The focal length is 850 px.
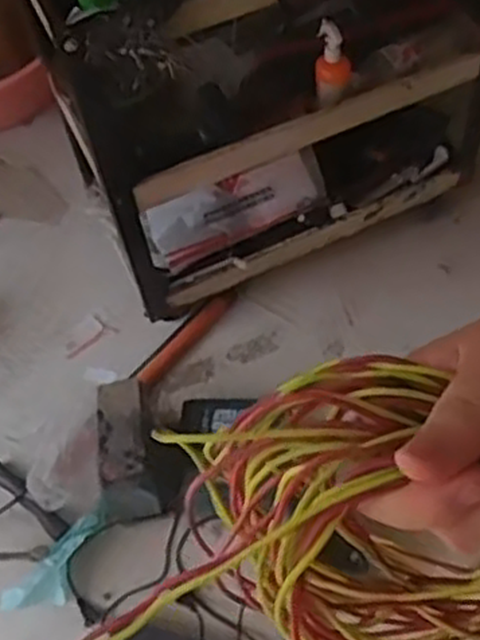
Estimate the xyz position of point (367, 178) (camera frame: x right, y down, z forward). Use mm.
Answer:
(225, -250, 1466)

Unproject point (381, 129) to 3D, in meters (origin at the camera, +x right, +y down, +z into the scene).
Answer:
(0.251, -0.338, 1.470)

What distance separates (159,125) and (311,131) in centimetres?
23.6

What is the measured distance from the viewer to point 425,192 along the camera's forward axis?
1.506m

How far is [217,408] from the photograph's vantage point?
4.584 feet

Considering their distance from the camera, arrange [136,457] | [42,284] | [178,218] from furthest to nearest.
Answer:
[42,284]
[178,218]
[136,457]

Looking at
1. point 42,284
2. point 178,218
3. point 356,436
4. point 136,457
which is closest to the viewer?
point 356,436

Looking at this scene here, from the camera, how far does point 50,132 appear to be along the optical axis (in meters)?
1.784

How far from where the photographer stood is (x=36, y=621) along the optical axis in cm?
131.9

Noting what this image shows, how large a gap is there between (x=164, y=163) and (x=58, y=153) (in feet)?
1.882

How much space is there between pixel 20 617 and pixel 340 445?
117.7cm

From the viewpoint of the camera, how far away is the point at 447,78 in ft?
4.204

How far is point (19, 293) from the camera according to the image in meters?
1.600

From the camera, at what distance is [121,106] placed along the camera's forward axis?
1.193m

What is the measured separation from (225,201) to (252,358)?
0.949 ft

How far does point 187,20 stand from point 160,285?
52.3cm

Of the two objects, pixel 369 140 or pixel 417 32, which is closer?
pixel 417 32

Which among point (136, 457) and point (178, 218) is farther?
point (178, 218)

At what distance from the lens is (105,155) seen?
3.954ft

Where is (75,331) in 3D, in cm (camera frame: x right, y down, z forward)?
(-29.7, 1.9, 157.1)

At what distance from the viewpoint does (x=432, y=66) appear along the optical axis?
128.4cm

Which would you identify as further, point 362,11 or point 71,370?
point 71,370

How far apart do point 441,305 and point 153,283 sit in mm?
536
